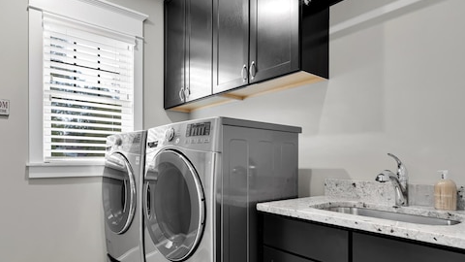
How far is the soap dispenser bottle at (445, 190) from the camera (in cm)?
137.6
